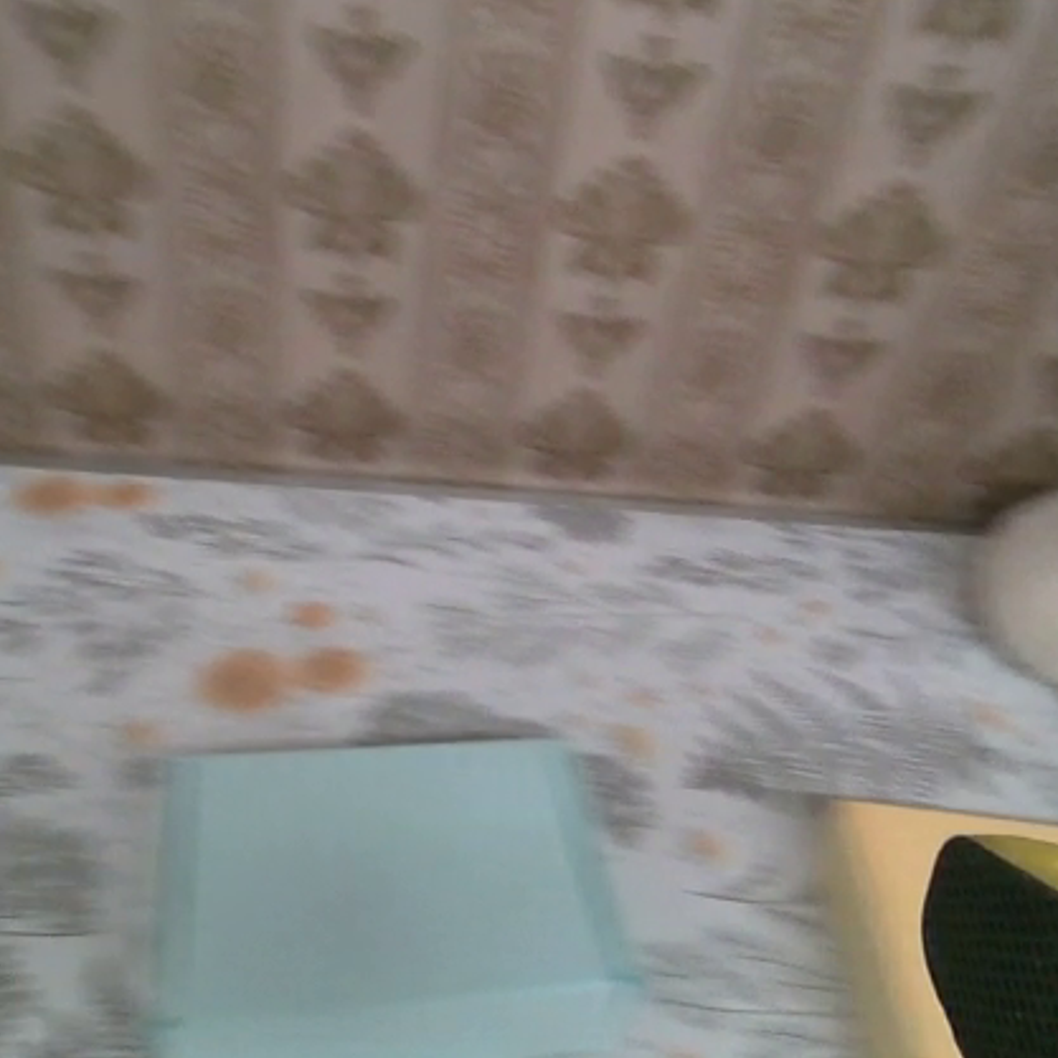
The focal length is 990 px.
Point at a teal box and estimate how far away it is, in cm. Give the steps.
Position in the image: (384, 912)
Opposite edges: (159, 928), (609, 891)
Size in pixels = √((609 − 159)² + (928 − 891)²) = 452 px
True size ≈ 15.1 cm
Depth = focal length × true size ÷ size in pixels = 990 × 15.1 ÷ 452 = 33.1 cm
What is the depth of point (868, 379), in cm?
57.6
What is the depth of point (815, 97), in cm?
48.3
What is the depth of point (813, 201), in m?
0.514
